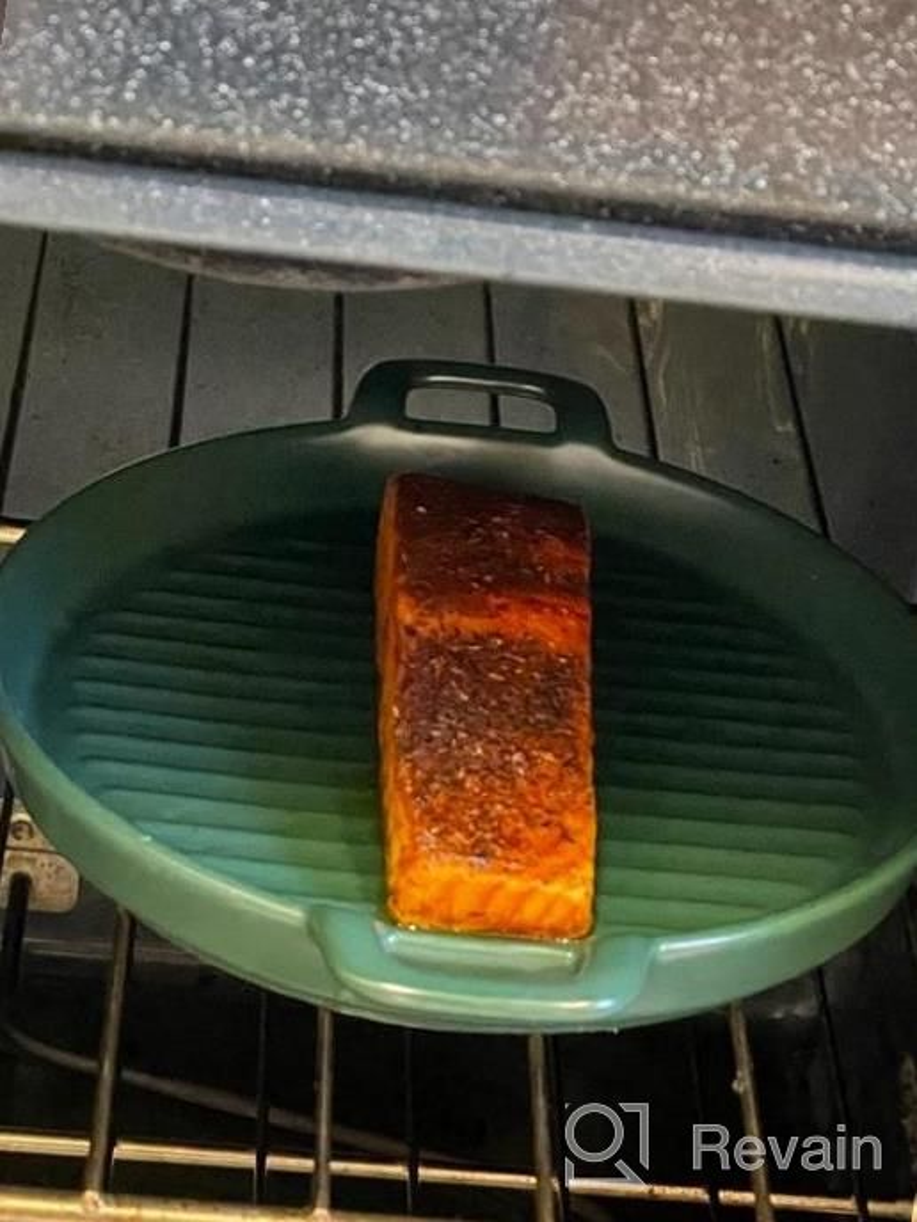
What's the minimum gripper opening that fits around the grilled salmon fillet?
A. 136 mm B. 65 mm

B. 65 mm

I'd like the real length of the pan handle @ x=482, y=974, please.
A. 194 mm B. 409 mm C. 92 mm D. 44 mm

C. 92 mm

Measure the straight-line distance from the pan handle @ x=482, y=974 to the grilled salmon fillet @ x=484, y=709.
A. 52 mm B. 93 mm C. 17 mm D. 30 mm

B. 93 mm

